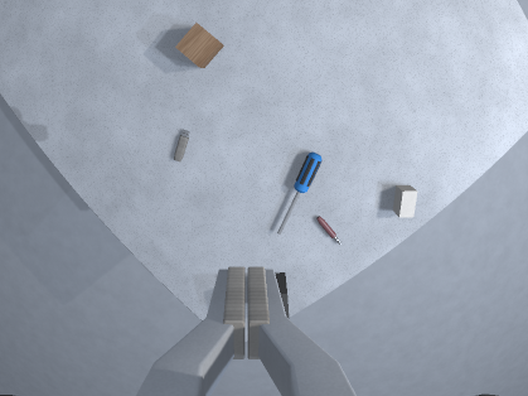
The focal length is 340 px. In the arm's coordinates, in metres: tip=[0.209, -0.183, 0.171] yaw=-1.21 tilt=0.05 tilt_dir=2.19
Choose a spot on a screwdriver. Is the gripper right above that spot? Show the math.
Screwdriver: at (304, 180)
Spot straight below the gripper: (256, 148)
Error right in the picture ≈ 0.052 m
Error up in the picture ≈ -0.031 m
Picture right, in the arm's axes = (cos(yaw), sin(yaw)) = (cos(-1.21), sin(-1.21)) = (0.353, -0.936)
Picture up, in the arm's axes = (-sin(yaw), cos(yaw)) = (0.936, 0.353)
Move = error right × picture right + error up × picture up = 0.052 × (0.353, -0.936) + (-0.031) × (0.936, 0.353) = (-0.011, -0.060) m
Goal = tip + move = (0.209, -0.183) + (-0.011, -0.060) = (0.198, -0.243) m
Distance to move = √((-0.011)² + (-0.060)²) = 0.061 m
Lined up (within 0.02 m)? 0.061 ≥ 0.02, so no
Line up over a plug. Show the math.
Plug: at (182, 145)
Spot straight below the gripper: (256, 148)
Error right in the picture ≈ -0.081 m
Error up in the picture ≈ 0.006 m
Picture right, in the arm's axes = (cos(yaw), sin(yaw)) = (cos(-1.21), sin(-1.21)) = (0.353, -0.936)
Picture up, in the arm's axes = (-sin(yaw), cos(yaw)) = (0.936, 0.353)
Move = error right × picture right + error up × picture up = -0.081 × (0.353, -0.936) + 0.006 × (0.936, 0.353) = (-0.023, 0.078) m
Goal = tip + move = (0.209, -0.183) + (-0.023, 0.078) = (0.186, -0.105) m
Distance to move = √((-0.023)² + 0.078²) = 0.081 m
Lined up before moving (within 0.02 m)? 0.081 ≥ 0.02, so no
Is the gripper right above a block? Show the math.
Block: at (199, 46)
Spot straight below the gripper: (256, 148)
Error right in the picture ≈ -0.053 m
Error up in the picture ≈ 0.111 m
Picture right, in the arm's axes = (cos(yaw), sin(yaw)) = (cos(-1.21), sin(-1.21)) = (0.353, -0.936)
Picture up, in the arm's axes = (-sin(yaw), cos(yaw)) = (0.936, 0.353)
Move = error right × picture right + error up × picture up = -0.053 × (0.353, -0.936) + 0.111 × (0.936, 0.353) = (0.085, 0.089) m
Goal = tip + move = (0.209, -0.183) + (0.085, 0.089) = (0.294, -0.094) m
Distance to move = √(0.085² + 0.089²) = 0.123 m
Lined up (within 0.02 m)? 0.123 ≥ 0.02, so no
